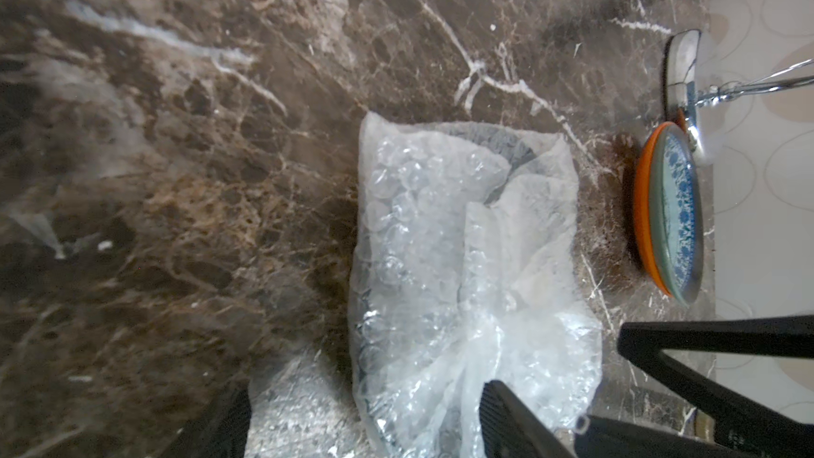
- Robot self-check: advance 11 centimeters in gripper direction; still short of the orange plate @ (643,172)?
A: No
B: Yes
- B
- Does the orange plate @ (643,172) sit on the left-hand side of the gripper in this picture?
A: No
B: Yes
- A
